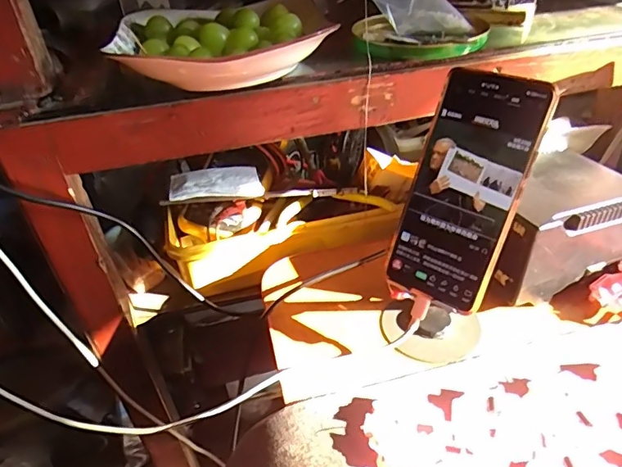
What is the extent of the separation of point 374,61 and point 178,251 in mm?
272

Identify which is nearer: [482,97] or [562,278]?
[482,97]

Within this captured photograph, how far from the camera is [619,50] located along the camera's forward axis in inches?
18.33

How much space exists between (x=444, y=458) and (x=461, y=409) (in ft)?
0.127

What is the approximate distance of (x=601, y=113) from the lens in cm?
52.5

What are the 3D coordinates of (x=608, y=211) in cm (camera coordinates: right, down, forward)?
(24.7, -1.8, 39.3)

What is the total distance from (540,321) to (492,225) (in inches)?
5.22

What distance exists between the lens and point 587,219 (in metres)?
0.384

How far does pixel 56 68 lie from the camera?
406mm

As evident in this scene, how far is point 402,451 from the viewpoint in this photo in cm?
30.3

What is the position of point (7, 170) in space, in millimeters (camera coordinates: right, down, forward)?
(-248, -52, 387)

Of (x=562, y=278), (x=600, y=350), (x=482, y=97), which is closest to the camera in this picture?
(x=482, y=97)

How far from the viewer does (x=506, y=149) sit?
0.320 meters

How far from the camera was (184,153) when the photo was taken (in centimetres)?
41.5

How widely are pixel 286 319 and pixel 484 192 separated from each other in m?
0.202

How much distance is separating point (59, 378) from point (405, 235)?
0.716 metres

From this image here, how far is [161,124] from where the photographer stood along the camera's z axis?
0.393 metres

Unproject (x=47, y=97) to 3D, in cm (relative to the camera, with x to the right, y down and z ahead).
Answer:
(-21.4, -11.0, 38.4)

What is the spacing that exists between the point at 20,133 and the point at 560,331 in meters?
0.463

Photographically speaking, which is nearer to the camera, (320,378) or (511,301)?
(320,378)

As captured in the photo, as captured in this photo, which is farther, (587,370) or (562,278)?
(562,278)

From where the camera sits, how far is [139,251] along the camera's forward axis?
0.537m

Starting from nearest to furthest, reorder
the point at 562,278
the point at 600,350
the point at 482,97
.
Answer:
the point at 482,97 < the point at 600,350 < the point at 562,278
